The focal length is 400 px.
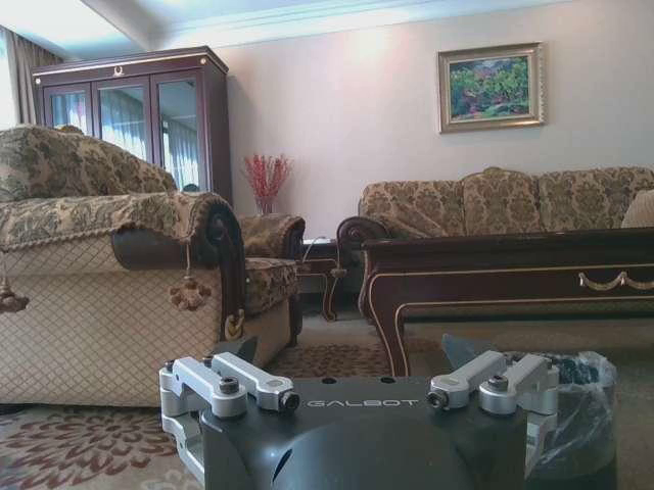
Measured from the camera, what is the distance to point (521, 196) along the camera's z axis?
2.879 m

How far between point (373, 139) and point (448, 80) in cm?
74.7

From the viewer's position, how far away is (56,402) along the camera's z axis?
1.226m

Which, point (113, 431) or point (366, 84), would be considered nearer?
point (113, 431)

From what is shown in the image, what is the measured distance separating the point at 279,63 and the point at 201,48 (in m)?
0.663

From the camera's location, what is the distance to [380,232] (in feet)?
7.750

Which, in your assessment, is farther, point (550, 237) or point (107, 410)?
point (107, 410)

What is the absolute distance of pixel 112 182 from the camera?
157.5 cm

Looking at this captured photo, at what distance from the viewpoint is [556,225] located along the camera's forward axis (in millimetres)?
2725

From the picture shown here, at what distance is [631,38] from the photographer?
3015mm

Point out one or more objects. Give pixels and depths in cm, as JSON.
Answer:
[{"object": "lined bin", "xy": [576, 412], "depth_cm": 61.9}, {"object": "dark table rail", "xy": [531, 278], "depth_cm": 116.2}]

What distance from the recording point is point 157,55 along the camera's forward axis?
3.089m

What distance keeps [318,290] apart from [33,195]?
217.9cm

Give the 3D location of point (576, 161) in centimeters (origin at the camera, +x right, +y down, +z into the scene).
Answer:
(191.9, -68.8, 308.7)

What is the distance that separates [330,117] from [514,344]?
2.326 m

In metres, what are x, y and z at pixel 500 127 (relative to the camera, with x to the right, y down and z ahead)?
(1.356, -0.977, 3.163)

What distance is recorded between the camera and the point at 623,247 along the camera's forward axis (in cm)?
111.5

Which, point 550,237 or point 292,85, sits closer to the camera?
point 550,237
